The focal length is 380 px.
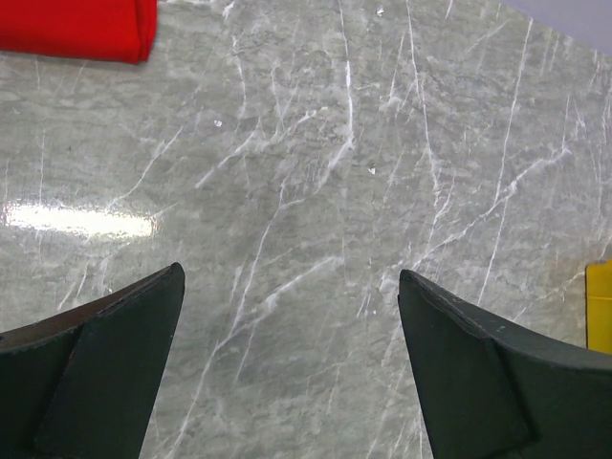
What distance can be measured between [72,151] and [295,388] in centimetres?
29.6

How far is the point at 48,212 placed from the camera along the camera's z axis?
0.980ft

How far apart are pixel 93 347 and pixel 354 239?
0.340 m

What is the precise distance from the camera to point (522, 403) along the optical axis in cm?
6.5

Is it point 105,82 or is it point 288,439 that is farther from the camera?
point 288,439

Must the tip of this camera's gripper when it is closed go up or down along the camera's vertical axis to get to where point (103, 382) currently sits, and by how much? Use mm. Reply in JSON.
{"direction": "down", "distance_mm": 20}

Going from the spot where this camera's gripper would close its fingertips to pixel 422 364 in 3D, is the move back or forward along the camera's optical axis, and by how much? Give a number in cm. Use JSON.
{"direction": "back", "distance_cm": 2.9}

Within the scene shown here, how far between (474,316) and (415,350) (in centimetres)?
3.8

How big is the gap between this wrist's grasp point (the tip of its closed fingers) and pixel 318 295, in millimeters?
244

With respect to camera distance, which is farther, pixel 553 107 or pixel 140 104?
pixel 553 107

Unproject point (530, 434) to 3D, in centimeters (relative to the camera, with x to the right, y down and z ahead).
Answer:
(3.9, 3.5, 6.5)

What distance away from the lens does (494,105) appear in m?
0.517

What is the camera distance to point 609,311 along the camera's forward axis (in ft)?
1.742

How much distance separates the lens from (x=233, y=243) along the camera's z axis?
1.173 ft

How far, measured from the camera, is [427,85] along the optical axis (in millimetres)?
471

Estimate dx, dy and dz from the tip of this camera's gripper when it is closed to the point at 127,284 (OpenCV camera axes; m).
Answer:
(-0.145, 0.027, 0.168)

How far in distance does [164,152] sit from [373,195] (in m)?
0.224

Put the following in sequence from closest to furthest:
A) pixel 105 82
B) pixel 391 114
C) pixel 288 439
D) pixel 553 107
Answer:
pixel 105 82
pixel 288 439
pixel 391 114
pixel 553 107

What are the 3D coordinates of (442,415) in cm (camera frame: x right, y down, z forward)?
(3.8, 5.1, 10.2)

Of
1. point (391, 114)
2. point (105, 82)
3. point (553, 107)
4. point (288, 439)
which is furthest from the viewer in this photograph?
point (553, 107)

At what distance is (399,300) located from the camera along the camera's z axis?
0.152 metres

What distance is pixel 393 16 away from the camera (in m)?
0.457

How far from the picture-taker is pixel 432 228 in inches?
17.93

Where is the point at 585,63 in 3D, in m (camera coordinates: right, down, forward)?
(0.465, -0.279, 0.613)

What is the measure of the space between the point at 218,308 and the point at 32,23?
0.270 m

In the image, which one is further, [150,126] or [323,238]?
[323,238]

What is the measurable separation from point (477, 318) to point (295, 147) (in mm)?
321
